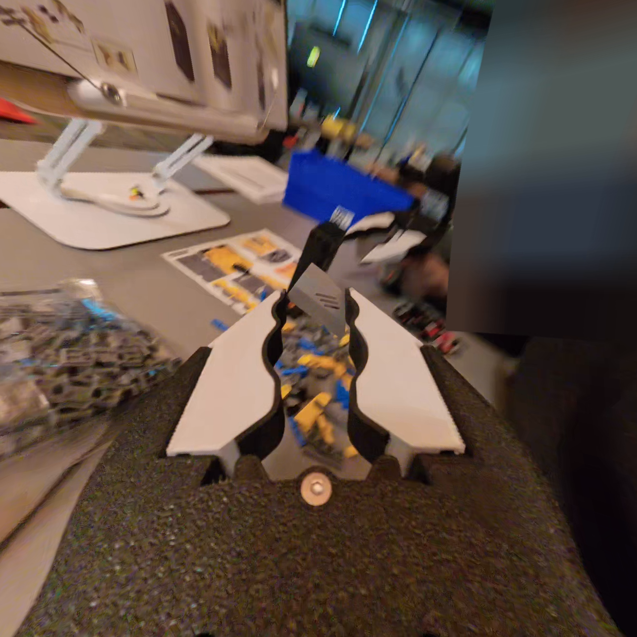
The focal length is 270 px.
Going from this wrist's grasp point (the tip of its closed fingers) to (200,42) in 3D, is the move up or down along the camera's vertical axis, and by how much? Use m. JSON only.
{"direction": "up", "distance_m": 0.243}

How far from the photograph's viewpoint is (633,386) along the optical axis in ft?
0.69

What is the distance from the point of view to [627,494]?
18.4cm

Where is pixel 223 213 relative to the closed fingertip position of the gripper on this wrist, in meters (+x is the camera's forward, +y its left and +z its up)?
(0.297, 0.159, 0.162)

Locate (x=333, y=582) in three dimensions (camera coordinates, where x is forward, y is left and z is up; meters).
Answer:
(0.041, -0.002, -0.040)

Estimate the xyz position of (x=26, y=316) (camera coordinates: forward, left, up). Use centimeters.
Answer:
(15.7, 17.2, 0.1)

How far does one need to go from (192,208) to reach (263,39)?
9.08 inches

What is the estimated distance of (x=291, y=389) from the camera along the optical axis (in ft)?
0.76

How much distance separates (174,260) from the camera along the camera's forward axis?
30.7cm

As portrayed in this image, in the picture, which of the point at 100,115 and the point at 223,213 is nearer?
the point at 100,115

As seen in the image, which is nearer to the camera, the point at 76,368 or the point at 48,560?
the point at 48,560

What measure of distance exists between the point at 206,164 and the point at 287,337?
53.2 cm

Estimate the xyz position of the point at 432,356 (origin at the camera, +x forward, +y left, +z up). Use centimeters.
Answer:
(9.0, -3.8, -1.3)

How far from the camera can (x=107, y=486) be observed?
5.6cm

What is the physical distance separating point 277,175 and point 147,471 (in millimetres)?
819

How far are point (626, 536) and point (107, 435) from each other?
13.36 inches

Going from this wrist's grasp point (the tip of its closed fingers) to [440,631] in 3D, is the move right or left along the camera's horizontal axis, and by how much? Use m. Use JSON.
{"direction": "right", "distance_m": 0.017}

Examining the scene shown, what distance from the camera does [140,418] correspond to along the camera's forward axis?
69mm

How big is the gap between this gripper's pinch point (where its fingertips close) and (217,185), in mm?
494

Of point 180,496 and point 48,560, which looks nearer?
point 180,496

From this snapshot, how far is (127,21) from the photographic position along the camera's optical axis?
0.639 feet

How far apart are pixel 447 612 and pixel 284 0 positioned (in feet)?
1.89

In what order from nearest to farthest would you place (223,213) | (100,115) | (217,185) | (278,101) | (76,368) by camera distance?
(76,368) → (100,115) → (278,101) → (223,213) → (217,185)

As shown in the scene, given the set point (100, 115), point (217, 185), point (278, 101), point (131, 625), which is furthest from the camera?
point (217, 185)

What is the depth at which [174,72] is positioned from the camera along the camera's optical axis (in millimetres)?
229

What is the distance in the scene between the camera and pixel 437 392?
77 mm

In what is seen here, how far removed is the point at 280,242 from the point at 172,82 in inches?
9.43
